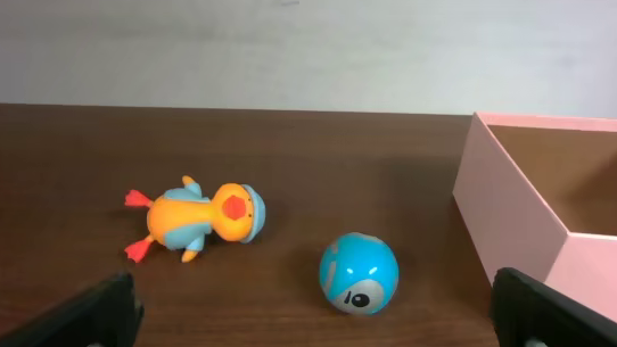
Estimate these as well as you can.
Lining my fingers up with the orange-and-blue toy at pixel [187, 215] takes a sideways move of 11.1 centimeters to the left.
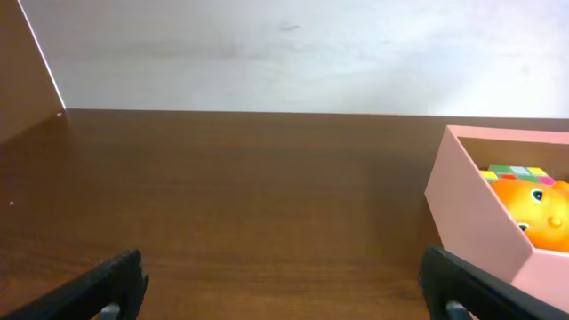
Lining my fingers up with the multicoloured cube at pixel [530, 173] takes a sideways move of 27.9 centimeters to the right.
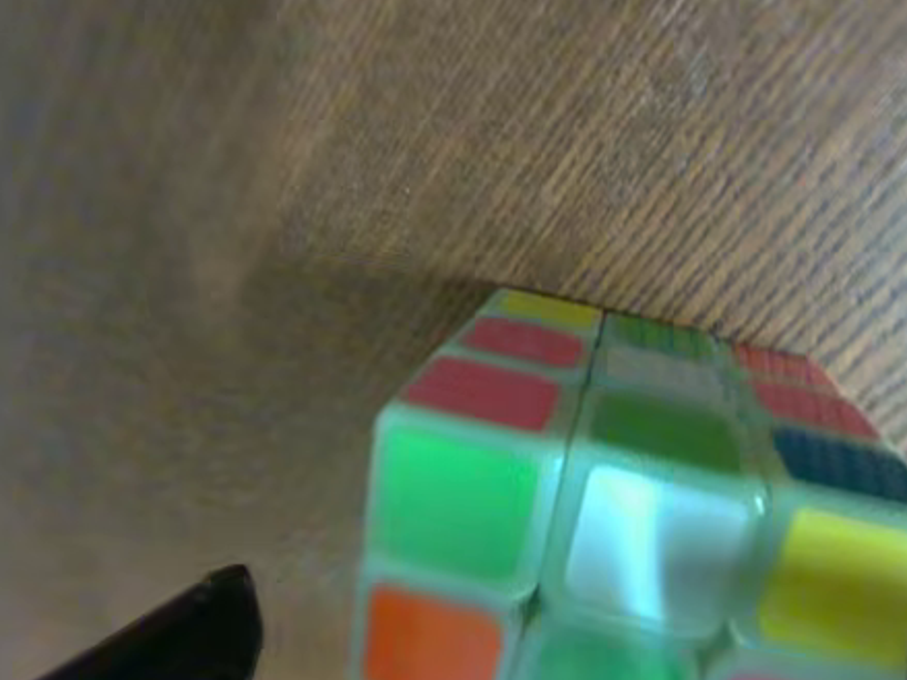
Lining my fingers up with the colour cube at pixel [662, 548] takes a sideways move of 1.3 centimeters to the right.
